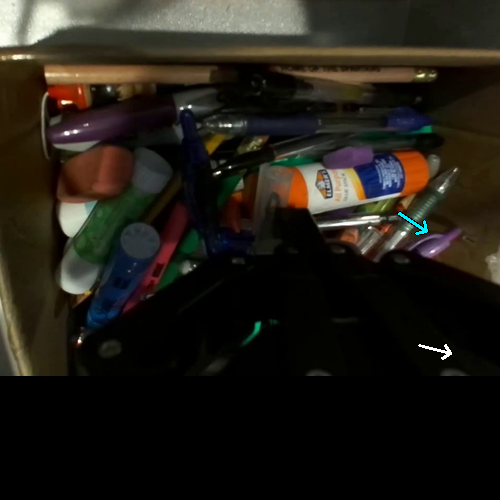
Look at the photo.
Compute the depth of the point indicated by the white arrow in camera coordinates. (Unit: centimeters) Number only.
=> 7.7
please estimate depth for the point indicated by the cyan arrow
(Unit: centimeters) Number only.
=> 22.8
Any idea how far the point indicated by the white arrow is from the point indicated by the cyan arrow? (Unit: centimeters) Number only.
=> 16.4
